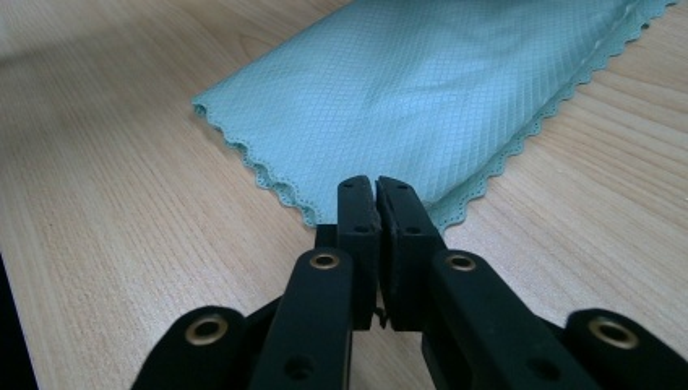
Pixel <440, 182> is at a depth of 13 centimeters.
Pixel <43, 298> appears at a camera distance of 12 centimeters.
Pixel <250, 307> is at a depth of 11 centimeters.
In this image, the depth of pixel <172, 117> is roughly 17 centimeters.
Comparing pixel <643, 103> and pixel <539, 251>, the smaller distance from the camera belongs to pixel <539, 251>.
